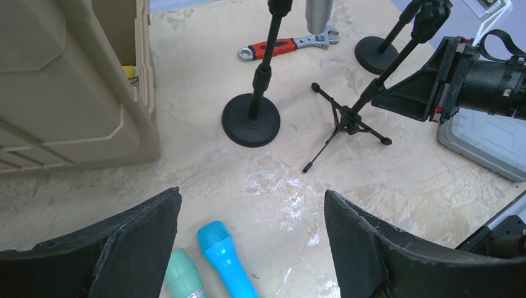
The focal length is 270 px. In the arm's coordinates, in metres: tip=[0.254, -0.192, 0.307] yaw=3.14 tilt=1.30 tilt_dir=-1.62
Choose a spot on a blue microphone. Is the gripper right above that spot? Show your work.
Blue microphone: pixel (216, 242)
Going straight down, the gripper lands at: (232, 247)
Error right in the image ≈ -0.022 m
Error up in the image ≈ 0.006 m
Image right, in the arm's axes = (cos(yaw), sin(yaw)) = (cos(3.14), sin(3.14)) = (-1.000, 0.002)
Image up, in the arm's axes = (-sin(yaw), cos(yaw)) = (-0.002, -1.000)
Move = error right × image right + error up × image up = -0.022 × (-1.000, 0.002) + 0.006 × (-0.002, -1.000) = (0.022, -0.006) m
New position = tip + move = (0.254, -0.192) + (0.022, -0.006) = (0.276, -0.198) m
Length of the move = √(0.022² + (-0.006)²) = 0.023 m
Lined up (within 0.02 m)? 0.023 ≥ 0.02, so no
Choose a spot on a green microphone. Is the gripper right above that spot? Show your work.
Green microphone: pixel (183, 282)
Going straight down, the gripper lands at: (232, 247)
Error right in the image ≈ -0.061 m
Error up in the image ≈ -0.044 m
Image right, in the arm's axes = (cos(yaw), sin(yaw)) = (cos(3.14), sin(3.14)) = (-1.000, 0.002)
Image up, in the arm's axes = (-sin(yaw), cos(yaw)) = (-0.002, -1.000)
Move = error right × image right + error up × image up = -0.061 × (-1.000, 0.002) + (-0.044) × (-0.002, -1.000) = (0.061, 0.044) m
New position = tip + move = (0.254, -0.192) + (0.061, 0.044) = (0.315, -0.148) m
Length of the move = √(0.061² + 0.044²) = 0.075 m
Lined up (within 0.02 m)? 0.075 ≥ 0.02, so no
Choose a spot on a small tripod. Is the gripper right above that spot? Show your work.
Small tripod: pixel (426, 24)
Going straight down, the gripper lands at: (232, 247)
Error right in the image ≈ 0.180 m
Error up in the image ≈ 0.195 m
Image right, in the arm's axes = (cos(yaw), sin(yaw)) = (cos(3.14), sin(3.14)) = (-1.000, 0.002)
Image up, in the arm's axes = (-sin(yaw), cos(yaw)) = (-0.002, -1.000)
Move = error right × image right + error up × image up = 0.180 × (-1.000, 0.002) + 0.195 × (-0.002, -1.000) = (-0.180, -0.195) m
New position = tip + move = (0.254, -0.192) + (-0.180, -0.195) = (0.074, -0.387) m
Length of the move = √((-0.180)² + (-0.195)²) = 0.265 m
Lined up (within 0.02 m)? 0.265 ≥ 0.02, so no
